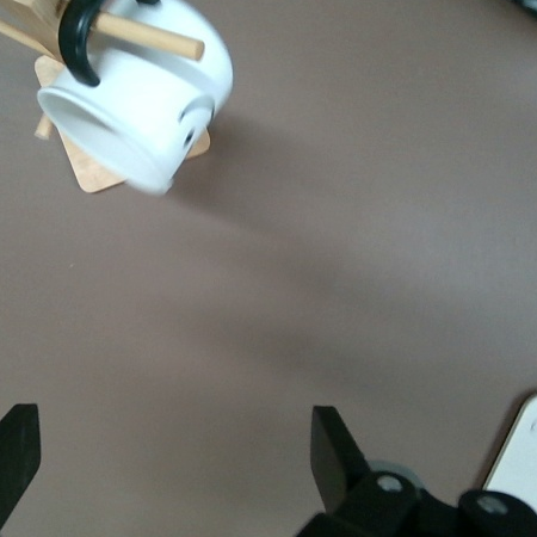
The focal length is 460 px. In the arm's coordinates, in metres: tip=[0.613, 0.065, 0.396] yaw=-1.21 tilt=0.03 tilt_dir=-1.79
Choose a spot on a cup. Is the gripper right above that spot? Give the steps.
Cup: at (137, 122)
Where the gripper would land: (188, 273)
Offset right in the picture ~ -0.020 m
Offset up in the picture ~ 0.125 m
Picture right, in the arm's axes = (cos(yaw), sin(yaw)) = (cos(-1.21), sin(-1.21)) = (0.353, -0.936)
Picture up, in the arm's axes = (-sin(yaw), cos(yaw)) = (0.936, 0.353)
Move = offset right * picture right + offset up * picture up = -0.020 * (0.353, -0.936) + 0.125 * (0.936, 0.353) = (0.110, 0.063) m
Goal = tip + move = (0.613, 0.065) + (0.110, 0.063) = (0.723, 0.128) m
Distance to move = sqrt(0.110**2 + 0.063**2) = 0.127 m
Lined up (within 0.02 m)? 0.127 >= 0.02, so no
